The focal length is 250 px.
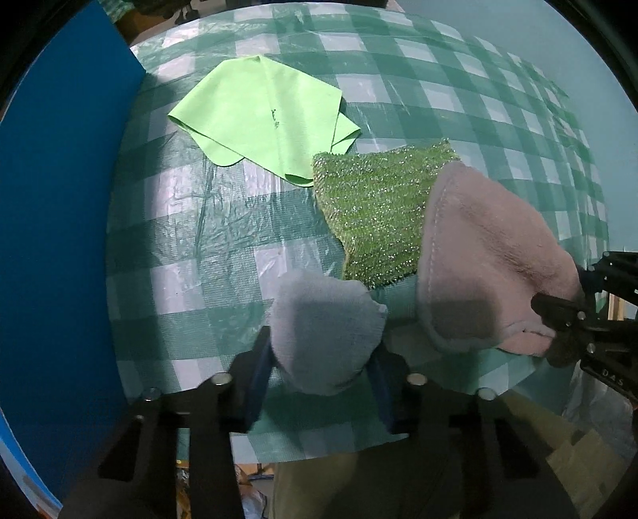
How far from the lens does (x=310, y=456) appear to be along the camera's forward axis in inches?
5.12

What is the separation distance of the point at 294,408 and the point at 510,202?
0.566 feet

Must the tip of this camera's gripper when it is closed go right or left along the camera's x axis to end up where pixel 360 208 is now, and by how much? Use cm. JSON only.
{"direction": "right", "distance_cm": 2.1}

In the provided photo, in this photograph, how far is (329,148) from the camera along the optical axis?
127 millimetres

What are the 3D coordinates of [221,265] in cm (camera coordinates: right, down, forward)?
(-5.2, -0.2, 12.6)

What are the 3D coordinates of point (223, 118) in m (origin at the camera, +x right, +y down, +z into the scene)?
(-0.057, -0.091, 0.120)

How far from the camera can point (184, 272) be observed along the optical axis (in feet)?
0.406

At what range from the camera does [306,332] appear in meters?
0.094

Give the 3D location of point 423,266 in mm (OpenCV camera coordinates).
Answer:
(50, -1, 107)

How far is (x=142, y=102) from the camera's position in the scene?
0.117 m

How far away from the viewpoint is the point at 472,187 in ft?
0.342

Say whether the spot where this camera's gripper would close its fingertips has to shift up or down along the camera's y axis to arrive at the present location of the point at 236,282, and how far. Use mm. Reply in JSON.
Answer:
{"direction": "up", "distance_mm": 28}

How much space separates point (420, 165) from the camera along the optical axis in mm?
121

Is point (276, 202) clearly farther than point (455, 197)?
Yes

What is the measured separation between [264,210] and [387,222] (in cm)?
6.5

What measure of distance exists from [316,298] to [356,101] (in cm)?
12.8

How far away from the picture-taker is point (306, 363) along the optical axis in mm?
92

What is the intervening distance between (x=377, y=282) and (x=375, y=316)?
2.8cm

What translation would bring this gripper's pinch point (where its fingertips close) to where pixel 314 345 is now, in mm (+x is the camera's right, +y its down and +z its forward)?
(-1, -5, -38)

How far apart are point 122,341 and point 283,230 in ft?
0.434

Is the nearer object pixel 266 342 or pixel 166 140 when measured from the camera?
pixel 266 342

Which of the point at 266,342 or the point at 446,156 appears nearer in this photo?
the point at 266,342

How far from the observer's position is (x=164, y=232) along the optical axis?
12.2 centimetres

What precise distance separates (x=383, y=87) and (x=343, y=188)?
0.094 m

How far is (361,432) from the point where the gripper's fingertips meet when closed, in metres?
0.078
